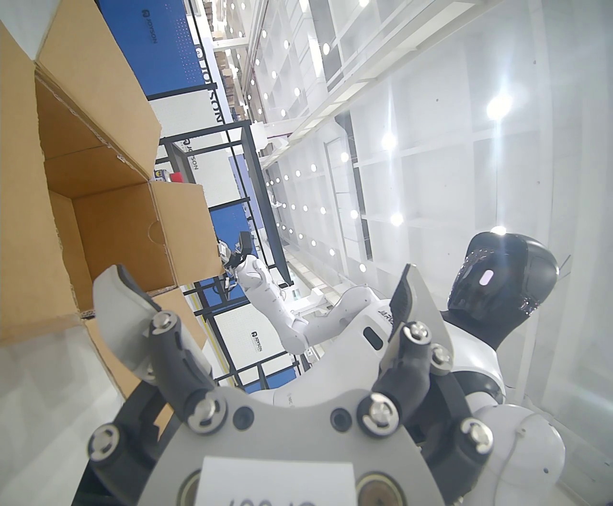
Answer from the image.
**Report the depth value at the spot at (452, 109). Measure in cm. Leave out the unit.**
277.3

**Which of the spot at (372, 314) and the spot at (516, 140) is at the front, depth-wise?**
spot at (372, 314)

**camera distance: the spot at (78, 438) less than the spot at (236, 217)? Answer yes or no.**
Yes.

**Report the depth value at the spot at (491, 352). Measure in cm. Leave out the unit.**
44.2

**Find the depth of the spot at (493, 318). Measure in cm. Leave out the unit.**
47.4

